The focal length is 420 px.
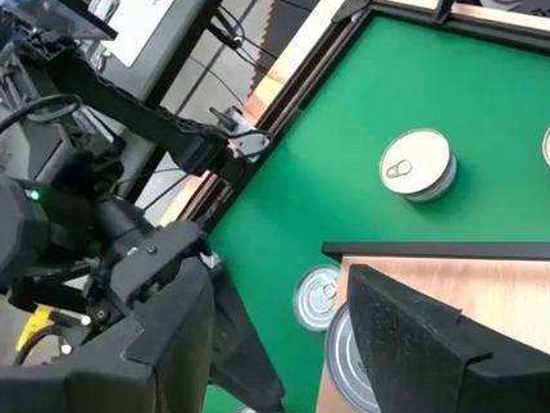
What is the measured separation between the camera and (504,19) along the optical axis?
1.820 feet

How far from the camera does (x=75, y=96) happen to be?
38.5cm

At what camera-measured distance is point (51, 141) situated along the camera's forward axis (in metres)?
0.343

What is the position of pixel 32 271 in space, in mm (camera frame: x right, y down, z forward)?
(-163, 43, 266)

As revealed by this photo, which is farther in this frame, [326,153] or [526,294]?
[326,153]

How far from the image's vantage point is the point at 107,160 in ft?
1.123

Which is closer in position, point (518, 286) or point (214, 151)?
point (518, 286)

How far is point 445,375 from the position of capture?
6.6 centimetres

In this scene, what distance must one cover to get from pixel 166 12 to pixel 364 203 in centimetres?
76.2

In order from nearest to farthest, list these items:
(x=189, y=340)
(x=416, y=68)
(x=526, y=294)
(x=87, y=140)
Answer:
(x=189, y=340)
(x=526, y=294)
(x=87, y=140)
(x=416, y=68)

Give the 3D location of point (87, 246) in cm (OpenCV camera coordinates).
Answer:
(-13.8, 3.0, 29.5)

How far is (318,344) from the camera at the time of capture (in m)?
0.552

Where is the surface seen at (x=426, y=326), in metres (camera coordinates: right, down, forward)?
(0.025, 0.020, 0.072)

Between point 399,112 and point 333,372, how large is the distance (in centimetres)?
43.5

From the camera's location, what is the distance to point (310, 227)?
64.4cm

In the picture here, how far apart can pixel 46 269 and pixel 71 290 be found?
50.1 cm

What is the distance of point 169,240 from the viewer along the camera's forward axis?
0.239m

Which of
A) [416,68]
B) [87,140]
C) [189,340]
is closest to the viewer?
[189,340]

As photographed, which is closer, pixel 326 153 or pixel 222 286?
pixel 222 286

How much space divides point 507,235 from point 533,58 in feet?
0.744

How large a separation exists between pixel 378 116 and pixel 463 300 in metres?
0.382

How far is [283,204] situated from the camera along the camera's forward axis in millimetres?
702

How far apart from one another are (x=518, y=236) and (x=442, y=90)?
23.6 cm
